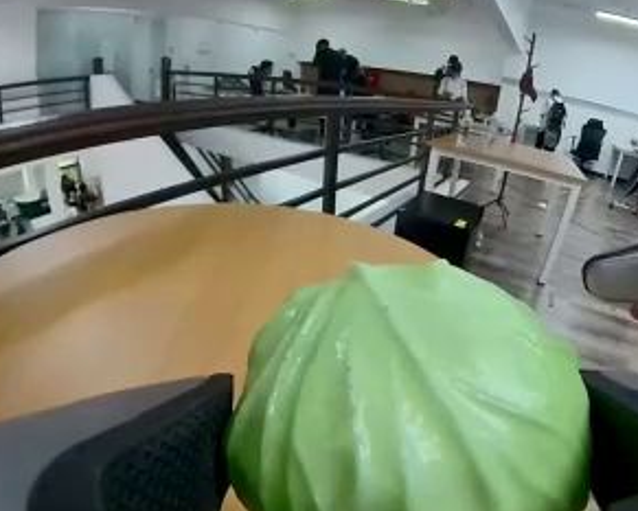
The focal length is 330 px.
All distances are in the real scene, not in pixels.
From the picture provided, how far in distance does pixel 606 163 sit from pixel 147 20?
379.81 inches

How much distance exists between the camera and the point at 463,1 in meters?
4.953

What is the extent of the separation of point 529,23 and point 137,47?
25.520 ft

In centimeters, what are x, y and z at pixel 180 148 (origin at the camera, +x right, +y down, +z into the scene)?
(-261.9, -191.5, 599.8)

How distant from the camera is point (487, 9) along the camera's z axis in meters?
2.899

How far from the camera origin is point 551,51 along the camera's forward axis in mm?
4668

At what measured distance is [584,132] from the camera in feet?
15.950

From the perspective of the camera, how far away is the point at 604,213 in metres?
3.320

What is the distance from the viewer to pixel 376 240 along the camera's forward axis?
72.5 centimetres

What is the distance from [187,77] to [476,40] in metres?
5.984

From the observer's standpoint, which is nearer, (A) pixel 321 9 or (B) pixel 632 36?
(B) pixel 632 36

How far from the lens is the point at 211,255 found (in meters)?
0.644

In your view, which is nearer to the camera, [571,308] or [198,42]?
[571,308]

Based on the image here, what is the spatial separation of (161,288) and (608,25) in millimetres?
7798

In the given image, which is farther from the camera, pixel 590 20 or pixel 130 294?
pixel 590 20

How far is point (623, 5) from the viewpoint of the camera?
323.2 cm

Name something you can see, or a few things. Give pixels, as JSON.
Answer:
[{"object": "cabbage", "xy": [413, 439]}]

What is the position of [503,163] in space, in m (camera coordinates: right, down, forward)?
(1.097, -0.553, 1.731)
